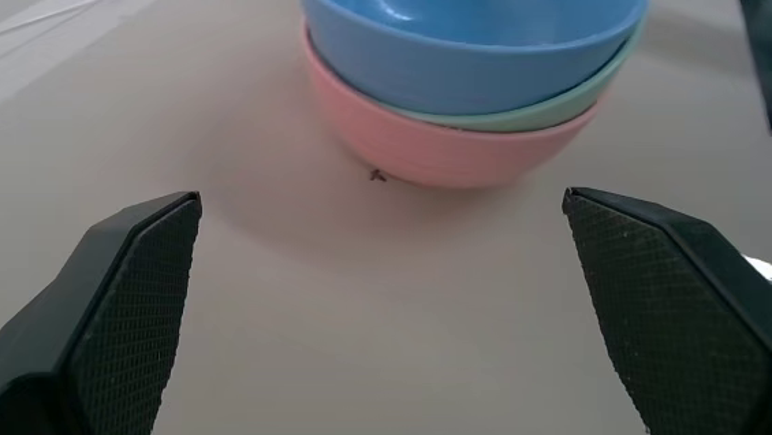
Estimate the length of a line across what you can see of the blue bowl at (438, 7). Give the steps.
Physical size ~ 12.4 cm
Opposite edges: (304, 7), (646, 7)
Apparent size = 646 - 304 = 342 px
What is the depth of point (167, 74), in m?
0.295
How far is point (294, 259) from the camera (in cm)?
21.3
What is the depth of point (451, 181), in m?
0.206
